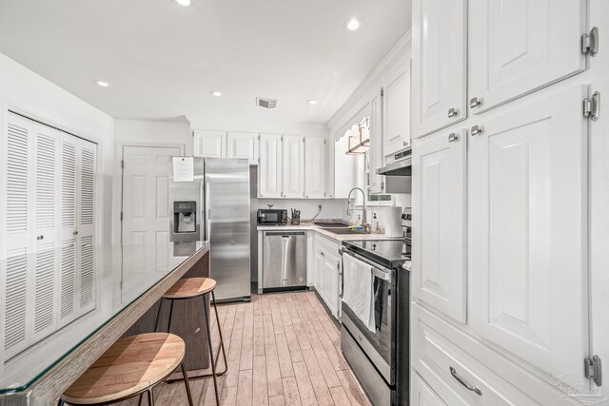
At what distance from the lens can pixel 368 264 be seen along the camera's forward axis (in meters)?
1.59

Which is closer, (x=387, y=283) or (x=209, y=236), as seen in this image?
(x=387, y=283)

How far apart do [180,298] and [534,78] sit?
1633 mm

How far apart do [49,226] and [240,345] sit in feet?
8.23

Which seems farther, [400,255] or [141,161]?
[141,161]

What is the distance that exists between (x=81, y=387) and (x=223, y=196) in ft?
8.97

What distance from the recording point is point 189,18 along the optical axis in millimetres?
1823

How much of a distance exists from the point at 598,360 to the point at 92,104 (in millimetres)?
4742

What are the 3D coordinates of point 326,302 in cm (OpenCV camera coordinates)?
(25, 112, 290)

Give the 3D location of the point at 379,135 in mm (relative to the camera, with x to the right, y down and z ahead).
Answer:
(696, -629, 2398)

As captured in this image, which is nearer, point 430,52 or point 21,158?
point 430,52

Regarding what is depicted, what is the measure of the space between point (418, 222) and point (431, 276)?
0.24 meters

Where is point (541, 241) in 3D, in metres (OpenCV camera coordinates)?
(0.61, 0.10, 0.66)

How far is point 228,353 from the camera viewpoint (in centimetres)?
214

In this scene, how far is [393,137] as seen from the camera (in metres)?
2.14

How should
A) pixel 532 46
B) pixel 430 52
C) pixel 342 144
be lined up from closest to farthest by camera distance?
pixel 532 46 → pixel 430 52 → pixel 342 144

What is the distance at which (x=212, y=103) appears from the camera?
131 inches

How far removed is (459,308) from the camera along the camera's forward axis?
0.92m

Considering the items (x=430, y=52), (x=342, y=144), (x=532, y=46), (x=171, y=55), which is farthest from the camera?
(x=342, y=144)

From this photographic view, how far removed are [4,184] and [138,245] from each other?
5.83 ft

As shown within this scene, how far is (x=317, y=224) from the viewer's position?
13.7ft

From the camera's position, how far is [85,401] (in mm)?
646

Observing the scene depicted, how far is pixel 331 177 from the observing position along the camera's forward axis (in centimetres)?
392
